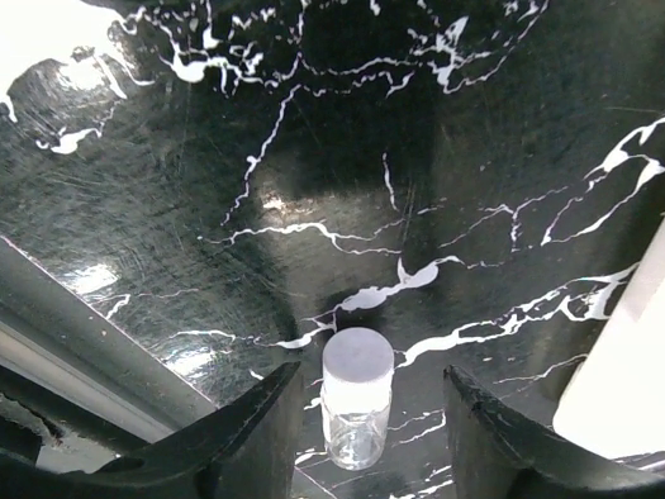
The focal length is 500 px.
Operator: What does the white-capped vial measure across? No need to be exact. Tell me briefly.
Robot: Maybe 2 cm.
Operator: How far into the scene is the white-capped vial, counting from the camera? No need to be exact. Tell me briefly.
Robot: Roughly 14 cm from the viewpoint.
